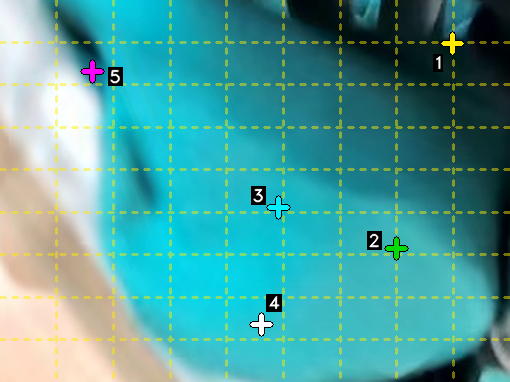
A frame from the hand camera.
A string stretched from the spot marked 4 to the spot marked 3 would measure 21 millimeters.
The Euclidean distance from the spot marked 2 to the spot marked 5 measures 64 millimeters.
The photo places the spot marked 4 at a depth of 99 millimeters.
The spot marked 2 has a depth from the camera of 89 millimeters.
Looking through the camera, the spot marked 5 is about 105 millimeters away.
